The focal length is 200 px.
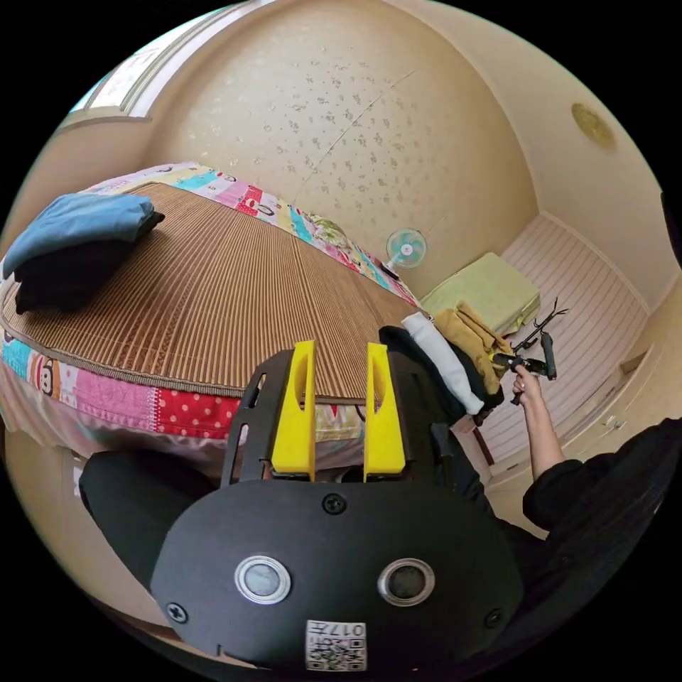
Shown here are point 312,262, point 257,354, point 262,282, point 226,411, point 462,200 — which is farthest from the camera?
point 462,200

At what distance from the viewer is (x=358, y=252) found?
154.2 cm

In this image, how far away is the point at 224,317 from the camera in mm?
307

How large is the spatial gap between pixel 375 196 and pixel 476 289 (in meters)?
1.625

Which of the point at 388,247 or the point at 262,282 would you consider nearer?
the point at 262,282

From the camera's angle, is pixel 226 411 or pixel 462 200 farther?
pixel 462 200

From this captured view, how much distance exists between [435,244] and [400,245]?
0.651 metres

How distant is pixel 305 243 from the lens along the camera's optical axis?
876 millimetres

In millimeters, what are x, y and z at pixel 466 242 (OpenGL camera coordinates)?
(1483, 1266, -1951)

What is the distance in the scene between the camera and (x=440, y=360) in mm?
536

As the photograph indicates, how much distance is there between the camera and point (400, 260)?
65.97 inches

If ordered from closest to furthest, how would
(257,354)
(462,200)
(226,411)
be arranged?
(226,411) < (257,354) < (462,200)

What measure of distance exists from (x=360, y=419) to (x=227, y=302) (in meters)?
0.338

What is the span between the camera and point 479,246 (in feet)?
6.628

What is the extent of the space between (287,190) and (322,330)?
55.79 inches

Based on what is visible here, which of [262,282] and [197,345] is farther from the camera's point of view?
[262,282]

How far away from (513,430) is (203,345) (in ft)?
10.146

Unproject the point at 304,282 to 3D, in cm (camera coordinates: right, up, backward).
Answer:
(-12.0, 20.0, -58.8)

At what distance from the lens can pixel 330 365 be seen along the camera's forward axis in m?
0.402

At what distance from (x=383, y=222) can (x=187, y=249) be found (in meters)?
1.722

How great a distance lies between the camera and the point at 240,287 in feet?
1.259

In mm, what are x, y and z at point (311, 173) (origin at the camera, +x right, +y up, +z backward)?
(-241, 1311, -1160)

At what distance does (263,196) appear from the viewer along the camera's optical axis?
103.9cm
